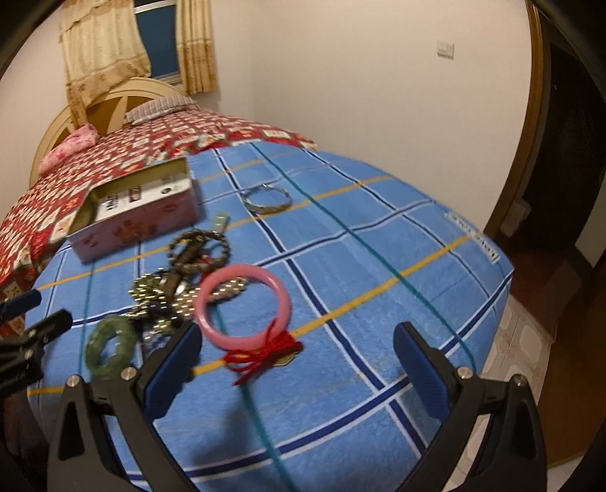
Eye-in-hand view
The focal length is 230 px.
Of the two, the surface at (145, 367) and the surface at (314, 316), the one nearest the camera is the surface at (145, 367).
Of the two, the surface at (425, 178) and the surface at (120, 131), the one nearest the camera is the surface at (425, 178).
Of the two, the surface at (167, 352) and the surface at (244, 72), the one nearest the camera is the surface at (167, 352).
